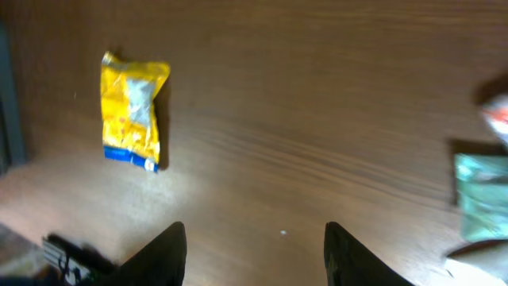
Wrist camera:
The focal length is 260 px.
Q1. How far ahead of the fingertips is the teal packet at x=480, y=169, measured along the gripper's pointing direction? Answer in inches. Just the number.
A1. 4.9

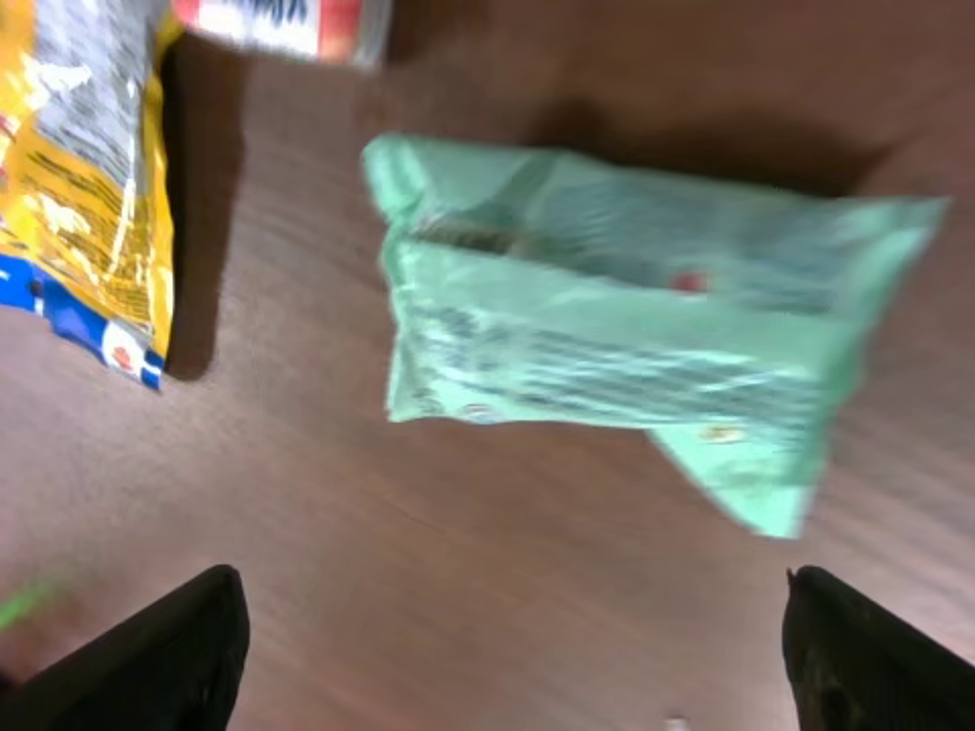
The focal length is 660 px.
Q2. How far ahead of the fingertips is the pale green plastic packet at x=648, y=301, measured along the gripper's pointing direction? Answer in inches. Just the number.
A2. 2.4

